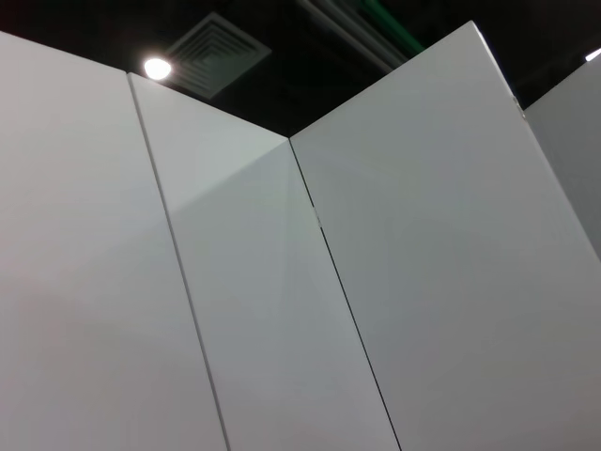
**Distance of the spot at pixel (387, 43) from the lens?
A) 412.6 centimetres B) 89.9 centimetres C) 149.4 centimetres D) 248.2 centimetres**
D) 248.2 centimetres

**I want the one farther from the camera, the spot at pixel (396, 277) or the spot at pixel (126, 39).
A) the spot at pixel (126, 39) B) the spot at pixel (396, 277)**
A) the spot at pixel (126, 39)

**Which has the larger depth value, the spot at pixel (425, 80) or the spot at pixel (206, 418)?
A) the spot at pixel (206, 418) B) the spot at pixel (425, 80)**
B) the spot at pixel (425, 80)

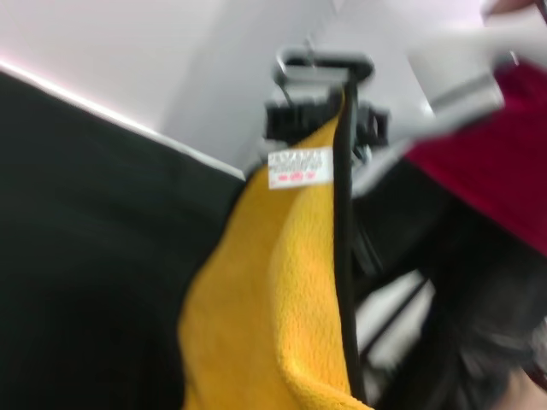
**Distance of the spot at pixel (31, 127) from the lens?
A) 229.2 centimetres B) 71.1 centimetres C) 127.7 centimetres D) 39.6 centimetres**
B) 71.1 centimetres

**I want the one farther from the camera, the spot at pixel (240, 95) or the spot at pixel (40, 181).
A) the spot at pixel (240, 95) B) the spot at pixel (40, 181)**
A) the spot at pixel (240, 95)

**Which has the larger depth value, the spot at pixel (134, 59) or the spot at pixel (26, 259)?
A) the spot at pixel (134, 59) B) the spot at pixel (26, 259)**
A) the spot at pixel (134, 59)

